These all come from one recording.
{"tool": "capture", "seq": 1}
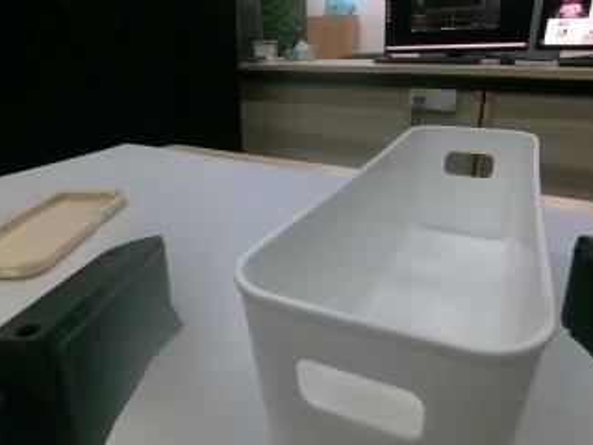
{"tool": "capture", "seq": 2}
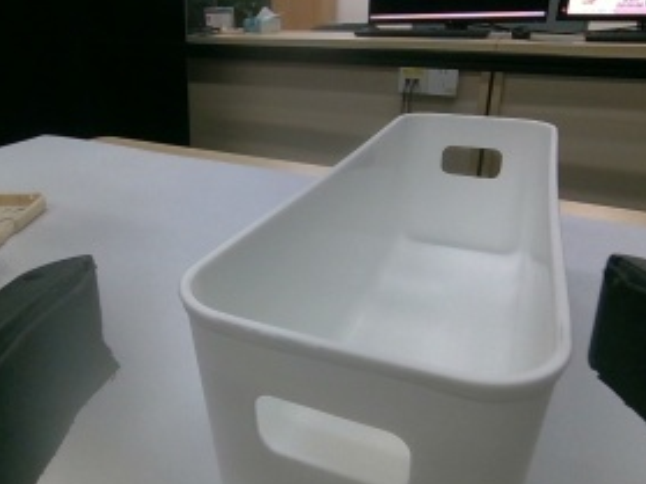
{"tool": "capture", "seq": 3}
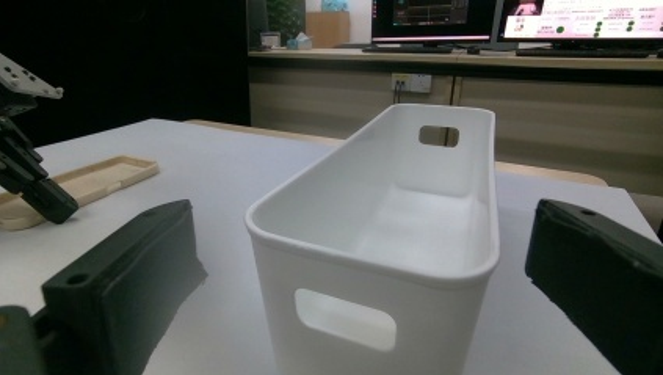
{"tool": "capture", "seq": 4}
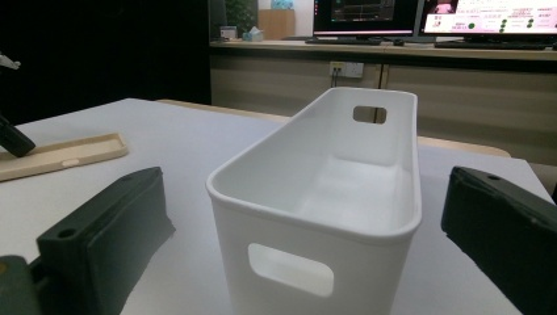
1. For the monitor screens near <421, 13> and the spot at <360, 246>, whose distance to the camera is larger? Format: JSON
{"answer": "monitor screens near <421, 13>"}
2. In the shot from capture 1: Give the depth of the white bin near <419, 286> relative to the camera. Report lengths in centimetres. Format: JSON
{"answer_cm": 28.5}
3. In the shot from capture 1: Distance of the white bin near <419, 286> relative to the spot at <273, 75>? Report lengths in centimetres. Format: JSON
{"answer_cm": 123.6}
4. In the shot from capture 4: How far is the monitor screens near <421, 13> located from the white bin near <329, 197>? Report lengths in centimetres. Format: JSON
{"answer_cm": 165.7}
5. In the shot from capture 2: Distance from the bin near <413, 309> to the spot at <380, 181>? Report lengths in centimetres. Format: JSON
{"answer_cm": 7.9}
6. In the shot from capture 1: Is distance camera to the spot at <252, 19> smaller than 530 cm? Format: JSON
{"answer": true}
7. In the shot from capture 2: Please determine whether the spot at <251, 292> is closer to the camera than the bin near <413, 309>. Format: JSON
{"answer": true}
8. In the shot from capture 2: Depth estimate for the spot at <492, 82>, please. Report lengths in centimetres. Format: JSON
{"answer_cm": 144.8}
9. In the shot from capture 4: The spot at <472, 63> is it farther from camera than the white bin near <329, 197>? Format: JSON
{"answer": true}
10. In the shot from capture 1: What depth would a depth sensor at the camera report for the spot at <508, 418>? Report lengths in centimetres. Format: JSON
{"answer_cm": 10.5}
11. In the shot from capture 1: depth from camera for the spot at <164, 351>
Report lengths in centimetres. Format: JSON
{"answer_cm": 24.6}
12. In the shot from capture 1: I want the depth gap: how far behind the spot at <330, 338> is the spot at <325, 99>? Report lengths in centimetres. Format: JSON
{"answer_cm": 156.1}
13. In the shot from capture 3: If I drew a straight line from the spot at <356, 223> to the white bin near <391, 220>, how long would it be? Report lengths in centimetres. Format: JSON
{"answer_cm": 5.3}
